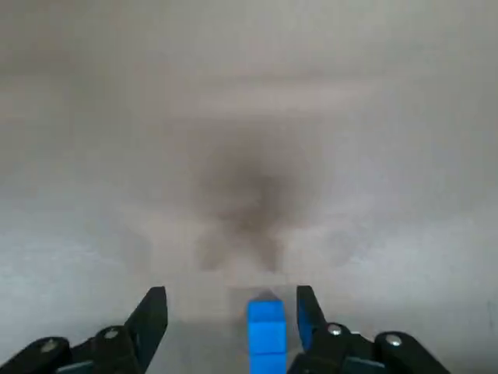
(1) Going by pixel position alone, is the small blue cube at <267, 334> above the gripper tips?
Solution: no
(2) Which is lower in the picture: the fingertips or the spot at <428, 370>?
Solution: the spot at <428, 370>
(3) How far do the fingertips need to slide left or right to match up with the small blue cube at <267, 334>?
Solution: 18mm to the right
